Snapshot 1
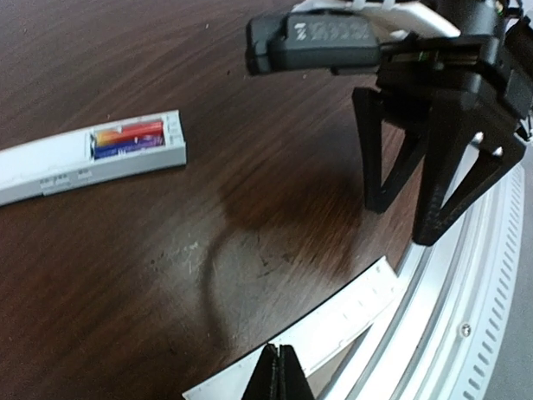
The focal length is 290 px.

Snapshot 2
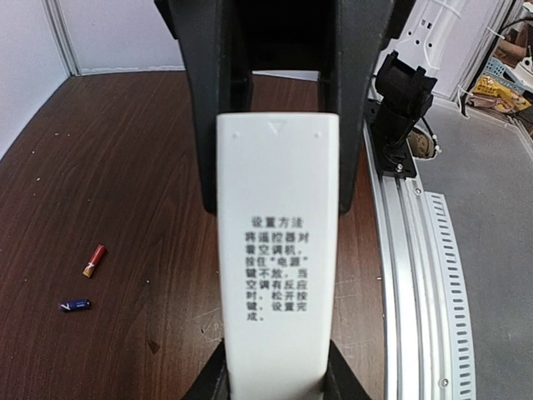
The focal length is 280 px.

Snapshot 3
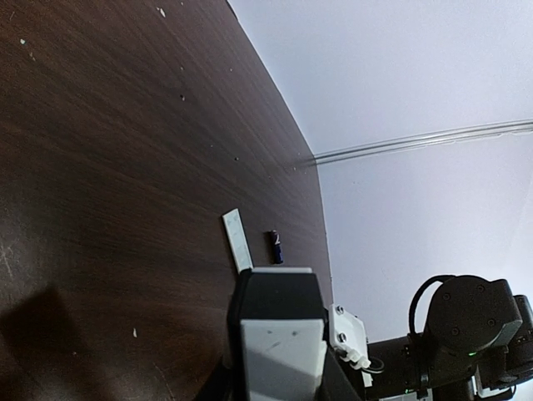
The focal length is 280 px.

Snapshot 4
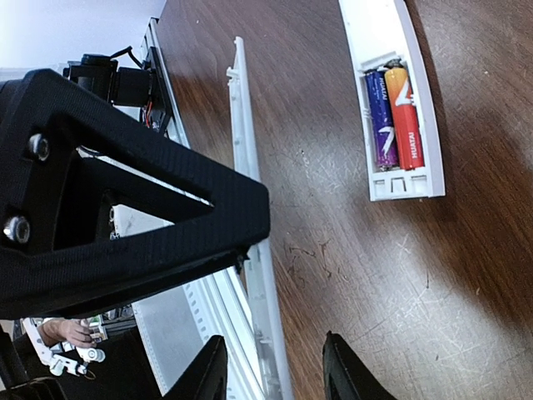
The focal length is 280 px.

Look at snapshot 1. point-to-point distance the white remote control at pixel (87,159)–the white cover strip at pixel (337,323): 18 cm.
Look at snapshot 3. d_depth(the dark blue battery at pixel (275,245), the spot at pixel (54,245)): 26 cm.
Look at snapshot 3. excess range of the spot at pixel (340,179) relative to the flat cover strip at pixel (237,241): 67 cm.
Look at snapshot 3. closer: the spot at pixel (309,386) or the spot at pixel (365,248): The spot at pixel (309,386).
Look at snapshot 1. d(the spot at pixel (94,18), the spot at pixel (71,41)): 5 cm.
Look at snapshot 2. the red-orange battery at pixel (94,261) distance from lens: 29 cm.
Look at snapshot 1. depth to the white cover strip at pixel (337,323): 16 cm.
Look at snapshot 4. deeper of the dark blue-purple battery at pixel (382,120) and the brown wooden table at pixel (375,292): The brown wooden table.
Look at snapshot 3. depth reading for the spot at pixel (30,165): 8 cm.
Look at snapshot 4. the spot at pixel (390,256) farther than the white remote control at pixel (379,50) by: 3 cm.
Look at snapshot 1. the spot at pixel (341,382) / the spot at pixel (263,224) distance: 11 cm.
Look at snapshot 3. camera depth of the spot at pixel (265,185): 37 cm.
